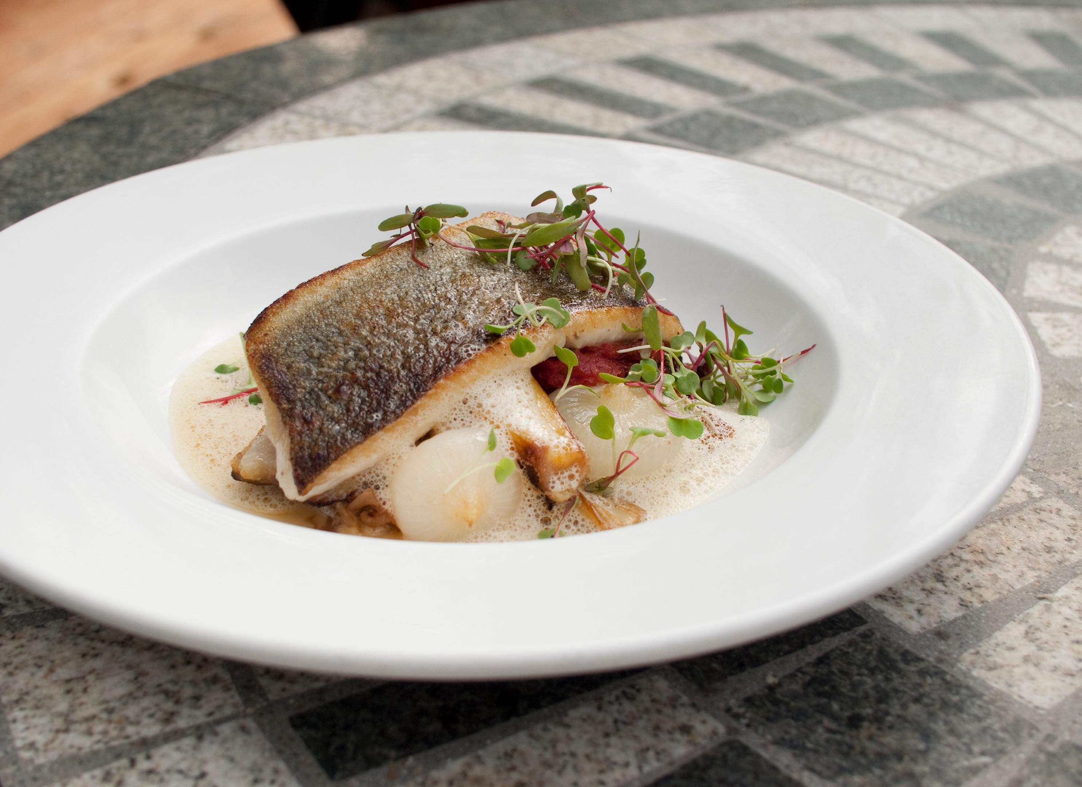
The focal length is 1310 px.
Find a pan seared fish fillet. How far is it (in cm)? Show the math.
Position in the image: (409, 361)
Edges: (263, 397), (672, 316)
Apparent span = sqrt((672 - 263)^2 + (397 - 316)^2) = 417 px
Physical span: about 10.9 cm
Depth = focal length * physical span / apparent span = 1310 * 10.9 / 417 = 34.2 cm
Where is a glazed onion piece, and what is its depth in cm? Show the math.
Position in the image: (462, 498)
Edges: (391, 504), (521, 473)
Apparent span = sqrt((521 - 391)^2 + (504 - 473)^2) = 134 px
Physical span: about 3.3 cm
Depth = focal length * physical span / apparent span = 1310 * 3.3 / 134 = 32.3 cm
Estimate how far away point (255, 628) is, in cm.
25.4
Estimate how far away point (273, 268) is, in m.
0.428
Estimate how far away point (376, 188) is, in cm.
44.7
